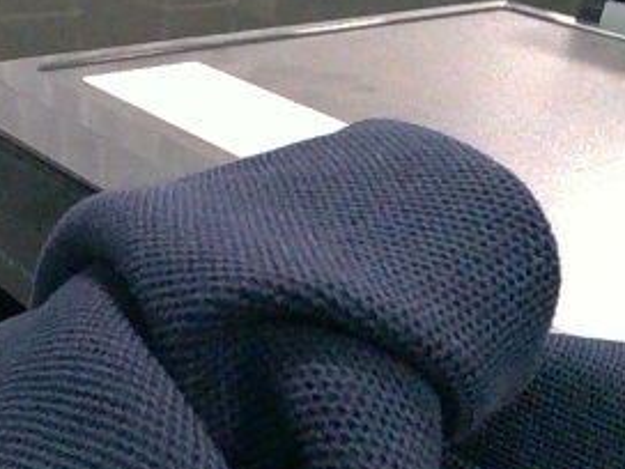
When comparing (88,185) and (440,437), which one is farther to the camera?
(88,185)

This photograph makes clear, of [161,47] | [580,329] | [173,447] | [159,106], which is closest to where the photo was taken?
[173,447]

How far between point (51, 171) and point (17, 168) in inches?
0.78

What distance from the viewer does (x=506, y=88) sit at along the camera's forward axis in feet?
1.697

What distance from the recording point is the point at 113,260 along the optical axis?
0.078 metres

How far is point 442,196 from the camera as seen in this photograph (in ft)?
0.268

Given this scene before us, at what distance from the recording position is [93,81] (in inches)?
15.80

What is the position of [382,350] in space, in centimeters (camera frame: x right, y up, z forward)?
(0.5, -0.9, 7.4)

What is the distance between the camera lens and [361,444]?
7.0cm

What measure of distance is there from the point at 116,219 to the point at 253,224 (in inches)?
0.50

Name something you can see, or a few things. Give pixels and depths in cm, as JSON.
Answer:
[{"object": "clothes", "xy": [281, 380], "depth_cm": 7.2}]

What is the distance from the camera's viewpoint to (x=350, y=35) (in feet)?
1.862

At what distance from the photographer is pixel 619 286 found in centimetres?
31.1

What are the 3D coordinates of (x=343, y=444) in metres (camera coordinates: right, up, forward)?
(0.002, -0.016, 0.070)

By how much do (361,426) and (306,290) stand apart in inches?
0.43

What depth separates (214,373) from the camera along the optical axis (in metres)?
0.073

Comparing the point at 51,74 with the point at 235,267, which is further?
the point at 51,74
